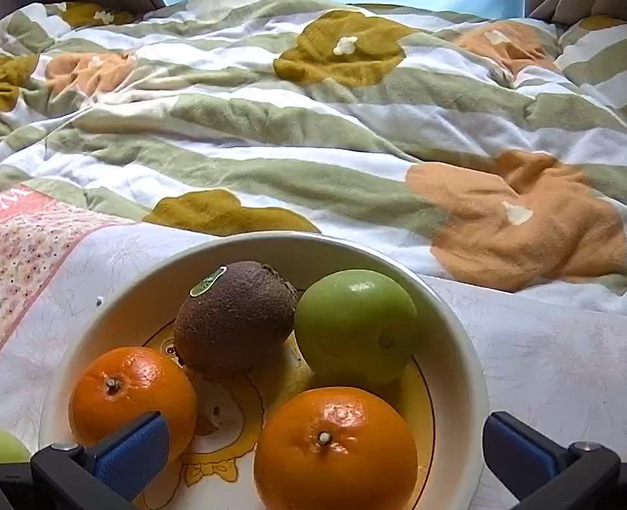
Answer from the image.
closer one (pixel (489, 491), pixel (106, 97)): pixel (489, 491)
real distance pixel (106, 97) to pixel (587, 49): 963mm
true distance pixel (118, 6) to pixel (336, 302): 1557mm
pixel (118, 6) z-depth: 1355mm
